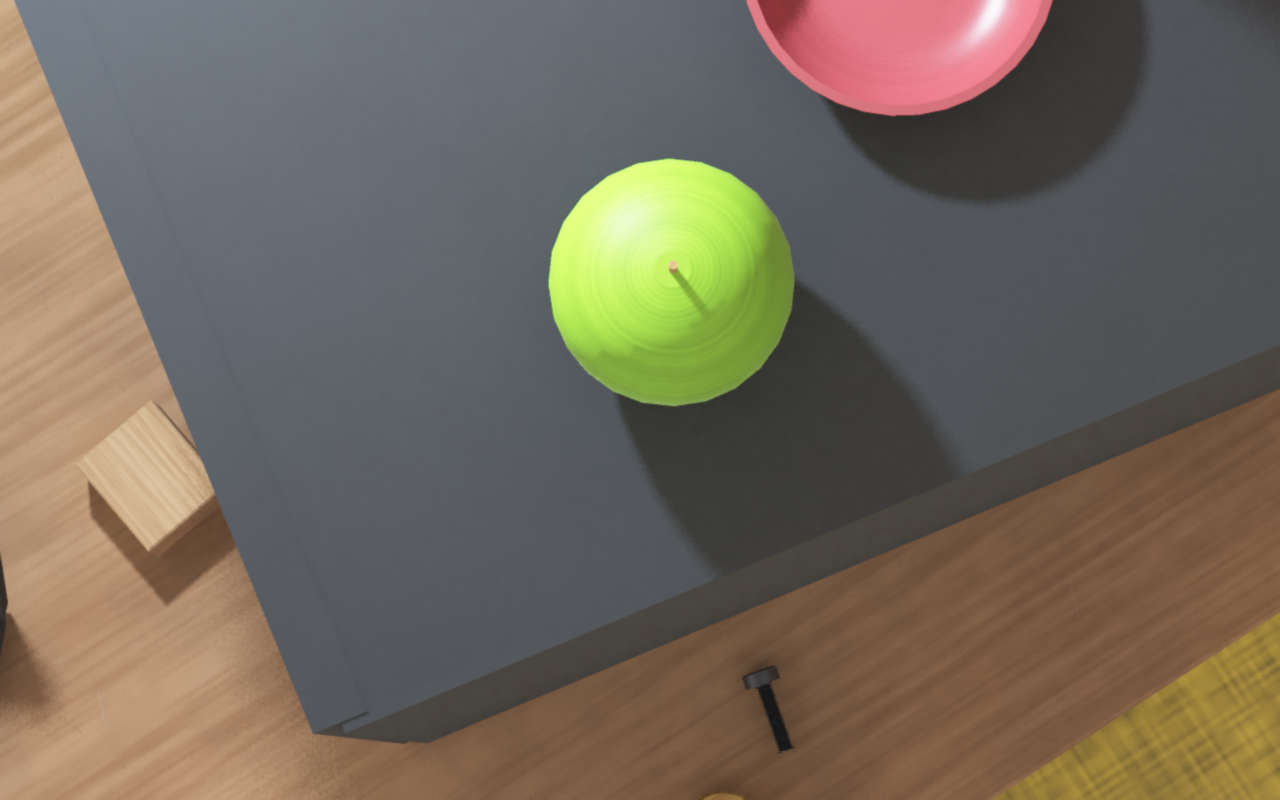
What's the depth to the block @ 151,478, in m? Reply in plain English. 1.69 m, roughly.
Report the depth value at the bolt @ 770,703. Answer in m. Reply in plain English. 1.72 m, roughly.
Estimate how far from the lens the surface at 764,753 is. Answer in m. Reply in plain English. 1.72 m.
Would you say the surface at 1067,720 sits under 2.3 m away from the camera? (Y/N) Y
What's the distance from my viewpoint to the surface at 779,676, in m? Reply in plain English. Roughly 1.72 m from the viewpoint.
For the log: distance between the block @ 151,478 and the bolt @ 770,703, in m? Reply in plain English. My estimate is 0.27 m.
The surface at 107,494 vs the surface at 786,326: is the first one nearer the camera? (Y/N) N
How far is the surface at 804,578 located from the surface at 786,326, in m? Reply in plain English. Around 0.38 m, point to point.
